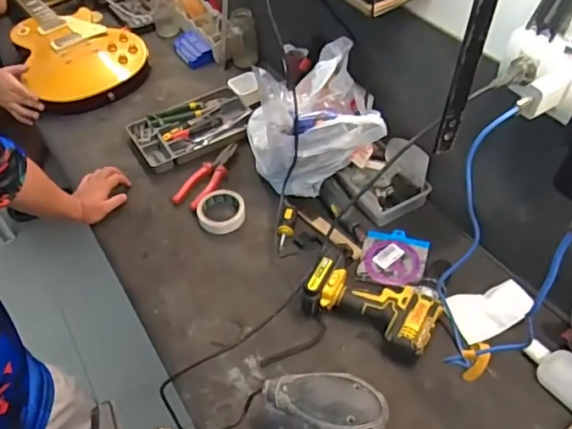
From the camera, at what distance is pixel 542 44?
2.263ft

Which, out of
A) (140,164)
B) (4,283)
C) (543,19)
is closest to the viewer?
(543,19)

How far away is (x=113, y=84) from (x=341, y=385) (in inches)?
39.10

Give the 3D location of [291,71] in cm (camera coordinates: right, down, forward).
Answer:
(1.0, -31.6, 119.5)

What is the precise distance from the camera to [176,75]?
142.1 cm

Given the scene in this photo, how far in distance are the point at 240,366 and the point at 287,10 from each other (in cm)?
85.4

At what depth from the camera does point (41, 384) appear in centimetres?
90.1

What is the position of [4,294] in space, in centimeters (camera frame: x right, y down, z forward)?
(-105.3, 29.9, 189.6)

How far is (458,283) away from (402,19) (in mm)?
475

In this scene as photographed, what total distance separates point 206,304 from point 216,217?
7.20 inches

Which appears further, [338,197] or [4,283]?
[4,283]

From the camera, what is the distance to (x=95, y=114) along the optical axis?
4.337 feet

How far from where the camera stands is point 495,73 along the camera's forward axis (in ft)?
2.478

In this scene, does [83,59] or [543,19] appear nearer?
[543,19]

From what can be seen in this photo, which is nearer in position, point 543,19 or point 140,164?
point 543,19

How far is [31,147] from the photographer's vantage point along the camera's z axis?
1.603 m

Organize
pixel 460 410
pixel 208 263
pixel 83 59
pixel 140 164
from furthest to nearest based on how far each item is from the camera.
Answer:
pixel 83 59 > pixel 140 164 > pixel 208 263 > pixel 460 410

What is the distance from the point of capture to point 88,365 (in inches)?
64.64

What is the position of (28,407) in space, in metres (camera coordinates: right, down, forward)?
(-0.429, 0.321, 0.842)

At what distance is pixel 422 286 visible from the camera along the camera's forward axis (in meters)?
0.869

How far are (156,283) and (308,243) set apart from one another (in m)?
0.292

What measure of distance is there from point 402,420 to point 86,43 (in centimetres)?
121.4

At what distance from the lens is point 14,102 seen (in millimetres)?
1289
